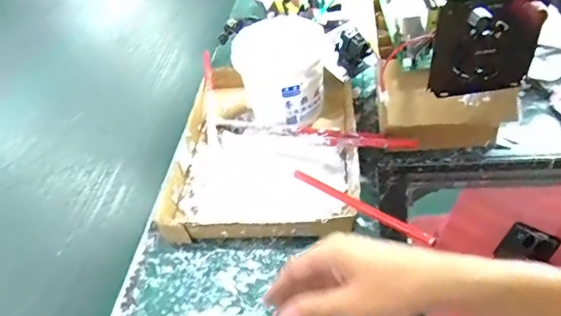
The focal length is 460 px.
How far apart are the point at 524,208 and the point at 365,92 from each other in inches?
19.49

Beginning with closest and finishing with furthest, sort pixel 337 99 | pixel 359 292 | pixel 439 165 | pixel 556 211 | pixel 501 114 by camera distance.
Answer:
pixel 359 292 < pixel 501 114 < pixel 439 165 < pixel 337 99 < pixel 556 211

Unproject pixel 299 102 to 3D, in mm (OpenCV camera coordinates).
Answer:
(26, -76, 628)

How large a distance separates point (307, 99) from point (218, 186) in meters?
0.171

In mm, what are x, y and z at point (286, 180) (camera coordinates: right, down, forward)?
(8, 29, 595)

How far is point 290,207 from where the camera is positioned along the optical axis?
22.39 inches

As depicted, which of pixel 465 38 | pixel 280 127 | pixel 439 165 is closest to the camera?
pixel 465 38

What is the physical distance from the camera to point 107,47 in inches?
53.60

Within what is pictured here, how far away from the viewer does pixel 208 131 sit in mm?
672

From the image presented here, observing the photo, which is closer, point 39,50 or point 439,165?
point 439,165

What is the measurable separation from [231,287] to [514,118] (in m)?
0.350

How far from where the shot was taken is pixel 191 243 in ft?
1.794

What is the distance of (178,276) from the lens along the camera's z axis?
1.699 feet

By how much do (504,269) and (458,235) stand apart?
0.674 m

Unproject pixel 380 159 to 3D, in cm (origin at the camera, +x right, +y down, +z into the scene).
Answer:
(13.0, 0.2, 59.4)

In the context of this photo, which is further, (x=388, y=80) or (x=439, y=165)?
(x=439, y=165)

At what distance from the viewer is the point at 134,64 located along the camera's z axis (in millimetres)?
1365

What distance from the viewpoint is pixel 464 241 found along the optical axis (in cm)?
95.2

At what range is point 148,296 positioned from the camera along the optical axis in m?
0.504

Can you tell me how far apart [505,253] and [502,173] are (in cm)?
49.5

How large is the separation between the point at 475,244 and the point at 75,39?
1.200m

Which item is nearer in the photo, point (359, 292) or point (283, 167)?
point (359, 292)

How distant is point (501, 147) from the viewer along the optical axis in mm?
571
